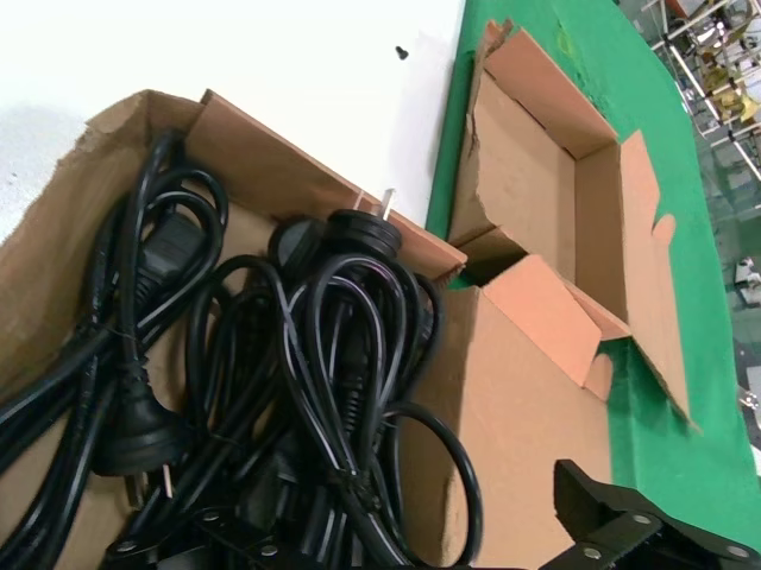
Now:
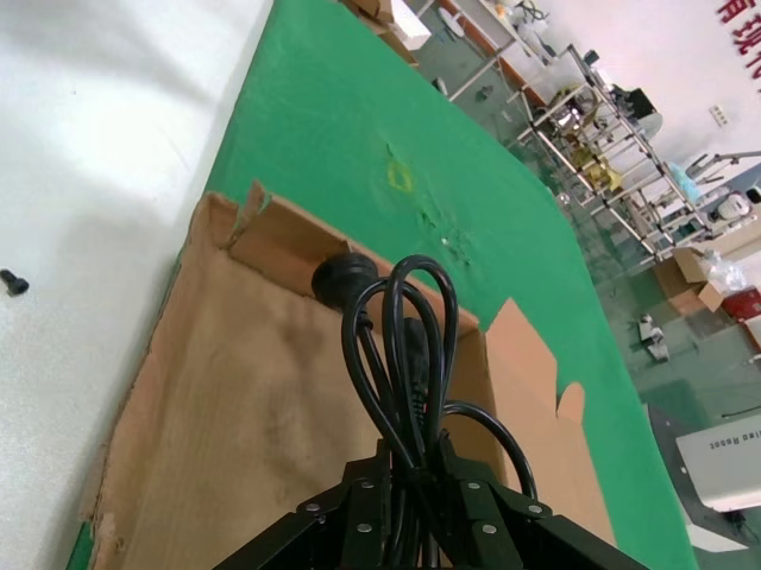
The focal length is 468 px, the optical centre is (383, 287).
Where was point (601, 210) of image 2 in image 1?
[723, 143]
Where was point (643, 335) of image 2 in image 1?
[739, 277]
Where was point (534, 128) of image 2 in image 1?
[667, 42]
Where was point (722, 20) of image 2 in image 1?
out of view
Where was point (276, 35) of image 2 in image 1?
out of view
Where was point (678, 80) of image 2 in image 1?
out of view
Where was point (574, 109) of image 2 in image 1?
[720, 23]
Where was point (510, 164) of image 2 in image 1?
[646, 54]
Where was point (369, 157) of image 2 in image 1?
[546, 25]
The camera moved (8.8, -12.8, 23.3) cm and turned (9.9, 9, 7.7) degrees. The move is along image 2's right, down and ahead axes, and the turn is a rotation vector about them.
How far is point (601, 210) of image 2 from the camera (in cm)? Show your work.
Same point in image 1: (723, 143)
Lens distortion: small
With the camera's turn undone = (723, 143) rotated by (-9.9, -9, -7.7) degrees = (597, 203)
Shift in y = 203 - 210 = -7 px, too small to triangulate
Depth ≈ 482.6 cm
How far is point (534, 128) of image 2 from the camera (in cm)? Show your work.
Same point in image 1: (667, 42)
Lens distortion: small
With the camera's turn undone = (667, 42) rotated by (-9.9, -9, -7.7) degrees = (534, 124)
Shift in y = 124 - 128 = -4 px, too small to triangulate
Depth ≈ 449.4 cm
